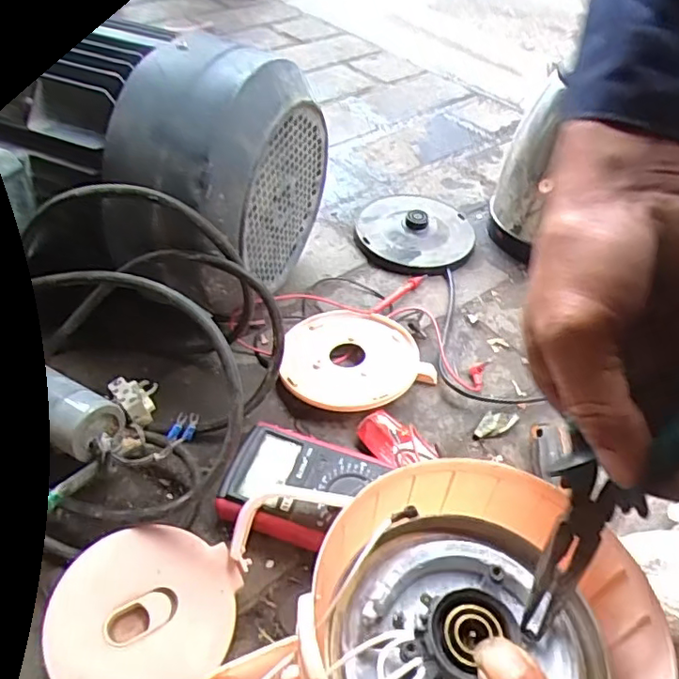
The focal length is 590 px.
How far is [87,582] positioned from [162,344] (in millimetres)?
259

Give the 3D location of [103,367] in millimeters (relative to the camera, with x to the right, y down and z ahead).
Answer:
(-241, 29, 605)

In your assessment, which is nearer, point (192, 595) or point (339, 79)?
point (192, 595)

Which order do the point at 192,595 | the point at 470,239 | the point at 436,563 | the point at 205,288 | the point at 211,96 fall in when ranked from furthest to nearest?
the point at 470,239
the point at 205,288
the point at 211,96
the point at 192,595
the point at 436,563

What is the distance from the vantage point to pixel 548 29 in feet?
6.378

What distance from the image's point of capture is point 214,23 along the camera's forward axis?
148.2 centimetres

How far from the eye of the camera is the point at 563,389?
23.7 cm

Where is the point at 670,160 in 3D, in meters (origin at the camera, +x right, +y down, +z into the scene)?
(0.135, -0.073, 0.244)

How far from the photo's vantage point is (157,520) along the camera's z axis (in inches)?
17.36

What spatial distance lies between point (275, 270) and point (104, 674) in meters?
0.396

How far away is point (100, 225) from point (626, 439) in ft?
1.552

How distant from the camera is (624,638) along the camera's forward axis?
0.887 ft

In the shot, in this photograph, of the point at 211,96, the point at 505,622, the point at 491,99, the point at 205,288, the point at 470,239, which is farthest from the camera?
the point at 491,99

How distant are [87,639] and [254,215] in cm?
35.5

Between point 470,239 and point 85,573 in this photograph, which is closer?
point 85,573

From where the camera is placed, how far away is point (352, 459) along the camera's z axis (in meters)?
0.502

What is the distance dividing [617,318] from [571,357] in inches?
0.85

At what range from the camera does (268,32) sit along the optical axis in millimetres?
1467

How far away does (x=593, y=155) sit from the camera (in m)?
0.244

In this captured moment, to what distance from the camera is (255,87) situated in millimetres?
505

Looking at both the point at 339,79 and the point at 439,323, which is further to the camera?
the point at 339,79

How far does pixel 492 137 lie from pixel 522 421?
60.2cm

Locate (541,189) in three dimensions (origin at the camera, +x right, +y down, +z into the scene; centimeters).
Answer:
(25.7, -19.1, 75.9)
